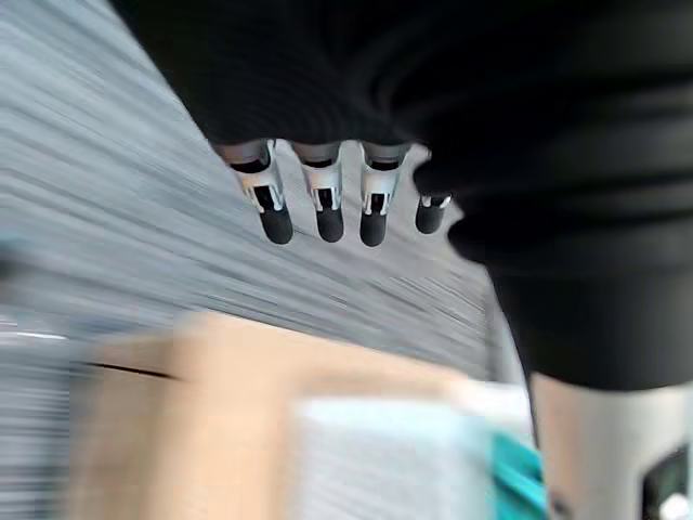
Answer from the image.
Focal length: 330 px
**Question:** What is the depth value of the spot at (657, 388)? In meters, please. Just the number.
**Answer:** 0.064

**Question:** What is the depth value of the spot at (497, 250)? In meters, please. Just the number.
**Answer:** 0.064

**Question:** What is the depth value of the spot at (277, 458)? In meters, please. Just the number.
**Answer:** 0.213

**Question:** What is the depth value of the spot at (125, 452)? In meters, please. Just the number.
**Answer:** 0.212

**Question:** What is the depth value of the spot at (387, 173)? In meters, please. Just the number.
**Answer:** 0.140

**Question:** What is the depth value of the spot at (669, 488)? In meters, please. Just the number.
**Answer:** 0.070

